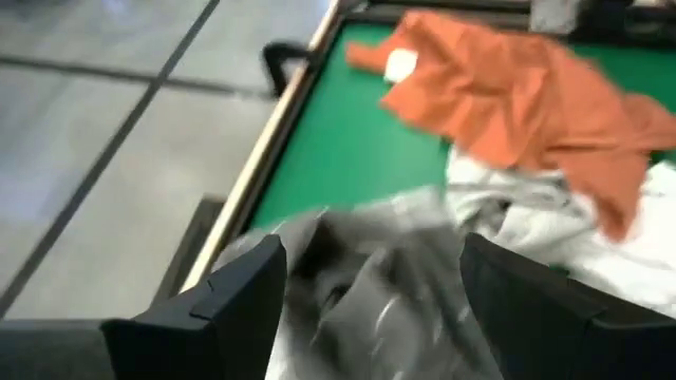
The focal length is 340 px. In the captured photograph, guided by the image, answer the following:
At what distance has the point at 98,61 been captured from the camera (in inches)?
88.53

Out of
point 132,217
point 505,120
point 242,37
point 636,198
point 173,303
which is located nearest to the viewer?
point 173,303

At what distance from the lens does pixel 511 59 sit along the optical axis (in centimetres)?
43.2

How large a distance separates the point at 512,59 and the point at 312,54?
275 mm

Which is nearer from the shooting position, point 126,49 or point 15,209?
point 15,209

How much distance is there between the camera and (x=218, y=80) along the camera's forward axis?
6.502 feet

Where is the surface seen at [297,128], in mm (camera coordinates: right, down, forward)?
(-61, -91, 474)

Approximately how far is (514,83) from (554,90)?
47 millimetres

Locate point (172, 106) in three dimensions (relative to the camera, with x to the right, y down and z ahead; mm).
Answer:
(-954, -496, 1925)

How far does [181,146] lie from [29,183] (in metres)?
0.829

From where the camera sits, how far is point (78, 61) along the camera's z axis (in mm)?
2279

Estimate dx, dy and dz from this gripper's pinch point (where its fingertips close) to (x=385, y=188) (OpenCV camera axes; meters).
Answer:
(0.042, -0.025, 0.298)

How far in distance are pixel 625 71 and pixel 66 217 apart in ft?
6.842

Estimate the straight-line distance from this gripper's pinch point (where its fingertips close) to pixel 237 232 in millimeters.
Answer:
316

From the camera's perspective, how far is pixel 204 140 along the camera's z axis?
175.6 centimetres

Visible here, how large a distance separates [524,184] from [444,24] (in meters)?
0.262

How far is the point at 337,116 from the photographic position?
47.4 centimetres

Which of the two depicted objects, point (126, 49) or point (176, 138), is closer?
point (176, 138)

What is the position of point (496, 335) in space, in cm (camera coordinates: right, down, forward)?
(3.9, 3.6, 8.5)

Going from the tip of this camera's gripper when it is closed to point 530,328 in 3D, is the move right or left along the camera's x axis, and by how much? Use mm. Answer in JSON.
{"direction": "right", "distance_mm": 30}

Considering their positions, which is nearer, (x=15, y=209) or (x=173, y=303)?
(x=173, y=303)

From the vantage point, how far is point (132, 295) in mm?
1375

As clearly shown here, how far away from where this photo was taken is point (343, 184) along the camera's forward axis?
16.48 inches

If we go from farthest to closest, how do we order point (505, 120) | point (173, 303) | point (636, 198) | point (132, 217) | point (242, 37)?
point (242, 37)
point (132, 217)
point (505, 120)
point (636, 198)
point (173, 303)

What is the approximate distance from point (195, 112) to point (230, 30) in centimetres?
72.1

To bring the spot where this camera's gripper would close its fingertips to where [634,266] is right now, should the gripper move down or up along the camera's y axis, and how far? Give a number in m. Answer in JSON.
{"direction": "down", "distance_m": 0.041}

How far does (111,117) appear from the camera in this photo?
194.9cm
